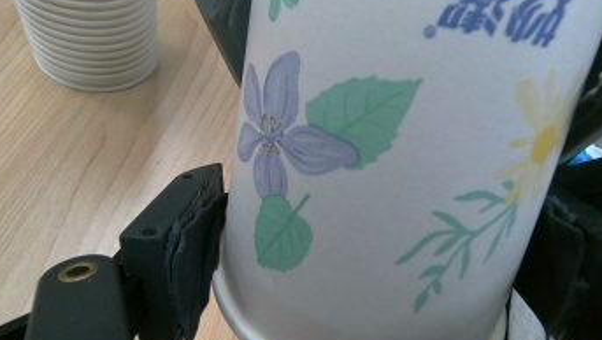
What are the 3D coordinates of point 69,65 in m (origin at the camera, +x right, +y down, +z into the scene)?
(-0.134, -0.060, 0.227)

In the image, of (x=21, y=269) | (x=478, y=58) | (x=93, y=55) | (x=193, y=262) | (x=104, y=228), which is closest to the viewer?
(x=478, y=58)

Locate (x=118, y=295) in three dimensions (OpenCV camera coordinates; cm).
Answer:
(-2.7, 1.9, 5.7)

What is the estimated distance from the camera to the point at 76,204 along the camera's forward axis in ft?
0.66

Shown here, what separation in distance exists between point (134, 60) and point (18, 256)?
128 millimetres

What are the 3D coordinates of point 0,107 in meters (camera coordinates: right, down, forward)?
(-0.168, -0.035, 0.220)

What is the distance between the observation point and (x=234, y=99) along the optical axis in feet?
0.88

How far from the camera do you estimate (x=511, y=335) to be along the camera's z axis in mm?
226

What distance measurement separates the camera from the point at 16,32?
25.3cm

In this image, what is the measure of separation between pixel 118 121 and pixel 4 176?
2.50 inches

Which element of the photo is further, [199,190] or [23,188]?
[23,188]

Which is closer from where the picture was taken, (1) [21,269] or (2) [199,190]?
(2) [199,190]

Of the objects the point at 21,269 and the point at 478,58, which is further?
the point at 21,269

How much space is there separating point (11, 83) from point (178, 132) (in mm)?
98

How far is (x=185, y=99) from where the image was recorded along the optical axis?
25.9cm

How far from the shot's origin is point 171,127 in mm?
243

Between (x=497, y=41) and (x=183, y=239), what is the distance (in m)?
0.06

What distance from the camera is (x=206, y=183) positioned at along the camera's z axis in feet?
0.28

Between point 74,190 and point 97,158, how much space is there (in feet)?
0.07

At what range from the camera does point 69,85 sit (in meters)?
0.24

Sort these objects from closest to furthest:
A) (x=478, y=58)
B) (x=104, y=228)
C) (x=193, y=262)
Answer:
(x=478, y=58) < (x=193, y=262) < (x=104, y=228)

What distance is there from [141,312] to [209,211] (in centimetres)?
2.3

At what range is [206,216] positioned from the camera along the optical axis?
7.8 centimetres
